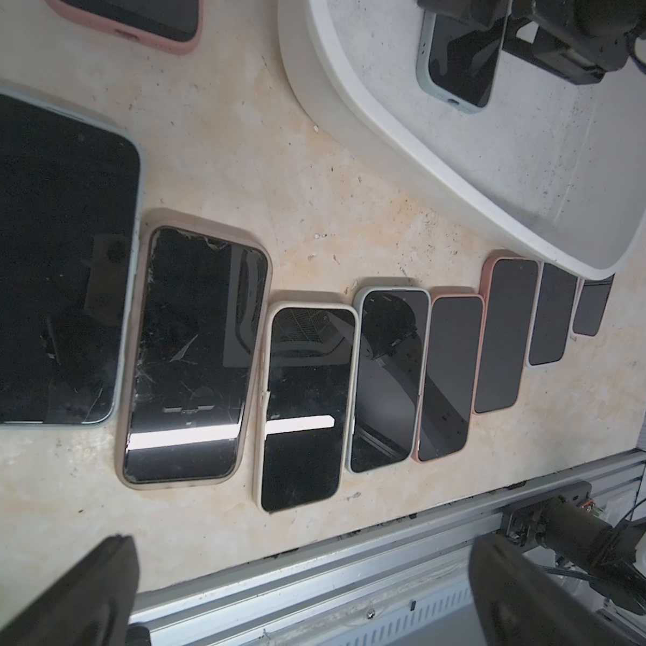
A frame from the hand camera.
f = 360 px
The gap between the jaw tips and the phone at (462, 62) is about 318 mm.
